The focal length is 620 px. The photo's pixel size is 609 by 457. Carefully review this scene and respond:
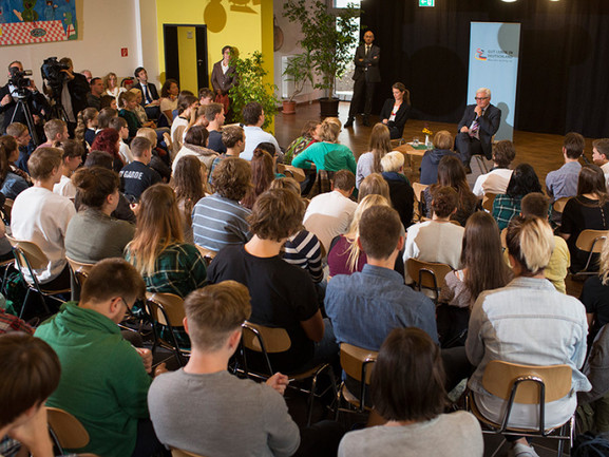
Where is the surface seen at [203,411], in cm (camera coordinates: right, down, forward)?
(-34, 61, 207)

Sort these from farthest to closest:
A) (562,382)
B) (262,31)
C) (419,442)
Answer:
(262,31) > (562,382) > (419,442)

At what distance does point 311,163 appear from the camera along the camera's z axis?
6.72 meters

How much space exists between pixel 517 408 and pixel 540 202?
72.2 inches

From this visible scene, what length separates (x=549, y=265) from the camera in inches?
150

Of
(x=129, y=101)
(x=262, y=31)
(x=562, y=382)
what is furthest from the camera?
(x=262, y=31)

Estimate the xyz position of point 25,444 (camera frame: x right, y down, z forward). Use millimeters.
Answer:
(-879, 682, 1954)

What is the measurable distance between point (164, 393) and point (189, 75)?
1022 centimetres

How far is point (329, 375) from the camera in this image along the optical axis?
3.35 meters

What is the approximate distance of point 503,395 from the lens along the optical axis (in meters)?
2.77

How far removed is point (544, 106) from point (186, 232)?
9502 millimetres

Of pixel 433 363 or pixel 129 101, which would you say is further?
pixel 129 101

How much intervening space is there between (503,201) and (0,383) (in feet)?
14.3

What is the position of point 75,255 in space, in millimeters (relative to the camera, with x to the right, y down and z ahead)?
(-1404, 168, 3801)

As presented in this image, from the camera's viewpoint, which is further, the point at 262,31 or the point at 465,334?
the point at 262,31

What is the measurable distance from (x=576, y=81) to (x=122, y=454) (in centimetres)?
1124

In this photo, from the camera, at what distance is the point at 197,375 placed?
209 centimetres

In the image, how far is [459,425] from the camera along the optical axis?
6.53 ft

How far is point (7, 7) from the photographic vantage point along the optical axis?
8901 mm

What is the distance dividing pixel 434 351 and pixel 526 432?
115 cm

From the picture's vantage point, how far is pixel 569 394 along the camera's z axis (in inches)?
113

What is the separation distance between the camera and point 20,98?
25.7 ft

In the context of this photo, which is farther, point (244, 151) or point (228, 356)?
point (244, 151)
